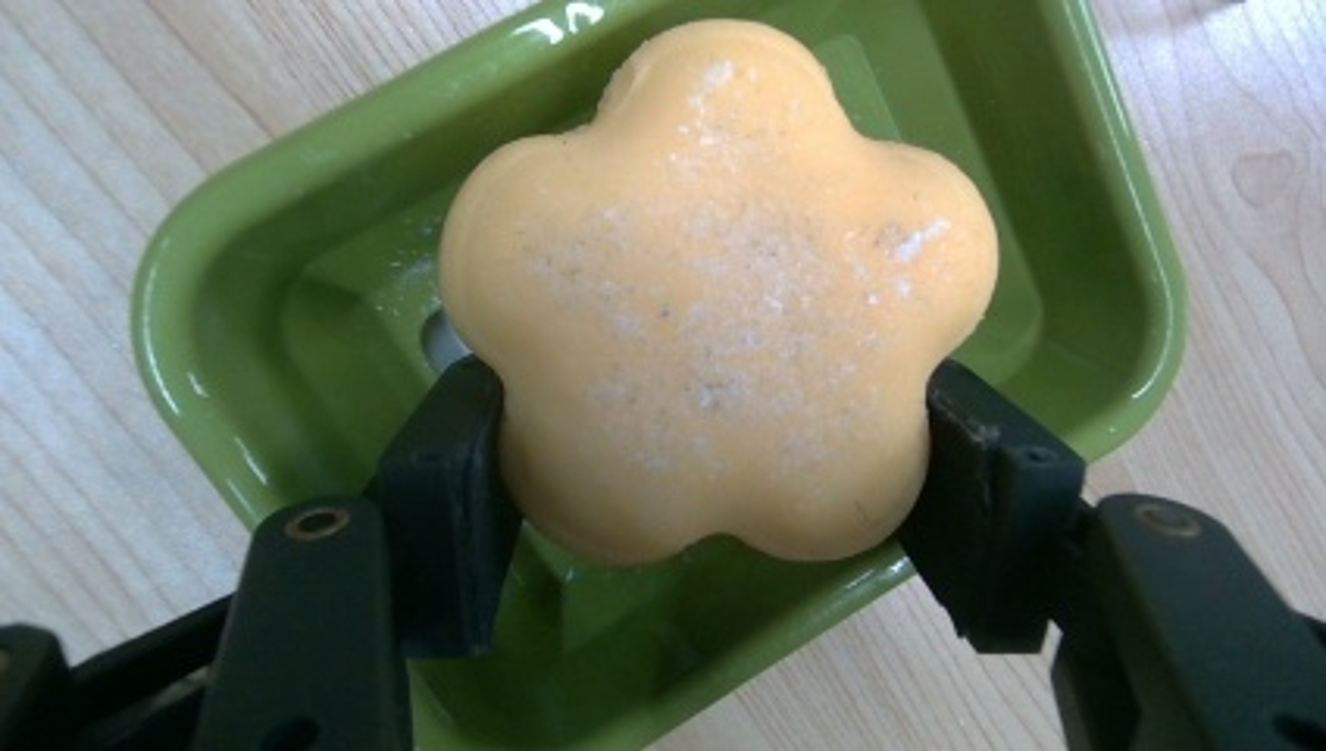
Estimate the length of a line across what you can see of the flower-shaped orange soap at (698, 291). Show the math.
Physical size ≈ 5.3 cm
Opposite edges: (442, 291), (992, 291)
Apparent size = 992 - 442 = 550 px
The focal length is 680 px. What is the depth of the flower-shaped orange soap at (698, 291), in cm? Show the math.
Depth = focal length · physical size / apparent size = 680 · 5.3 / 550 = 6.6 cm
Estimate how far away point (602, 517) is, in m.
0.065
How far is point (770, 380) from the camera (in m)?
0.062
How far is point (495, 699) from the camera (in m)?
0.091
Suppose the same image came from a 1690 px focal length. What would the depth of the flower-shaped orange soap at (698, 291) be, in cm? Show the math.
Depth = focal length · physical size / apparent size = 1690 · 5.3 / 550 = 16.3 cm
